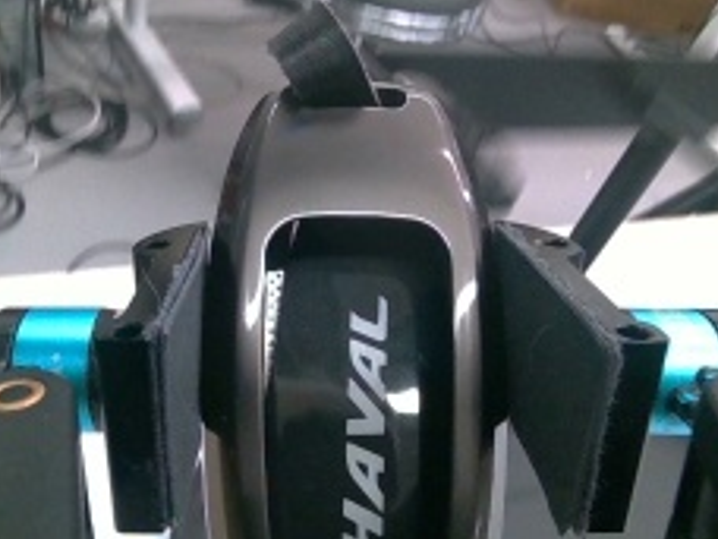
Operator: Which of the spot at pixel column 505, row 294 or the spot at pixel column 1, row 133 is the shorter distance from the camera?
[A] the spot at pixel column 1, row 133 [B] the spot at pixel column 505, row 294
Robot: B
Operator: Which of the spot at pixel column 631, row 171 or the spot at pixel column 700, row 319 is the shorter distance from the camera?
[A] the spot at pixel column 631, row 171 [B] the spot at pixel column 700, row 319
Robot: B
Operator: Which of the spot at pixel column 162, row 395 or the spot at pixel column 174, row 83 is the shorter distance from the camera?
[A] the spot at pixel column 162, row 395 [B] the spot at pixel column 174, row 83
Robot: A
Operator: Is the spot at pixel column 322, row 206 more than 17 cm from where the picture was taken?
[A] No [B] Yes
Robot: A
